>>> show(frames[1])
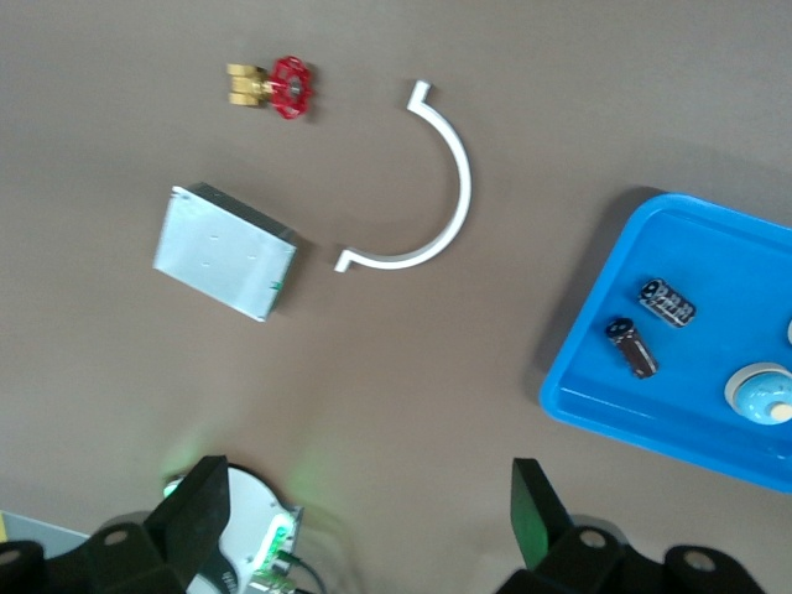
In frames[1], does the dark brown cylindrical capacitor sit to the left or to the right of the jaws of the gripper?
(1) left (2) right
2
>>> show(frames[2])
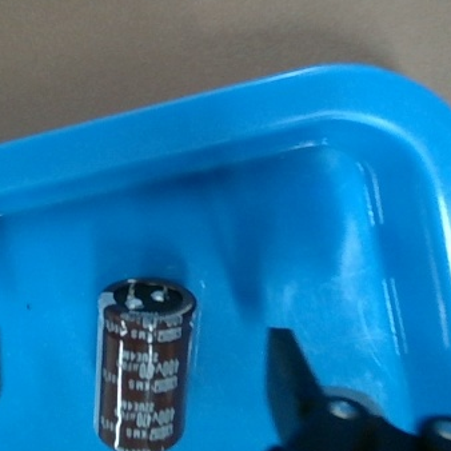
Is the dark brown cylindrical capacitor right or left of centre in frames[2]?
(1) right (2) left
2
